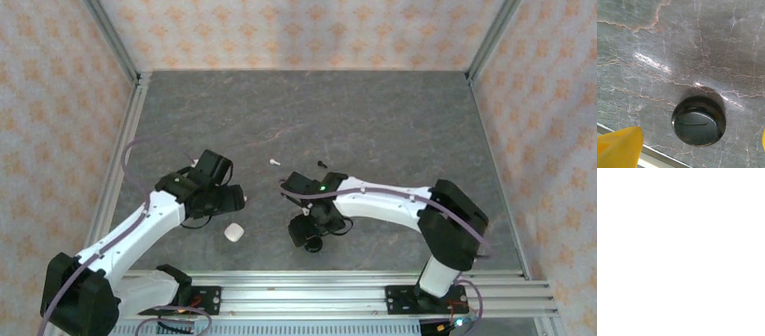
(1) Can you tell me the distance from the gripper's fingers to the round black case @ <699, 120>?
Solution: 25 mm
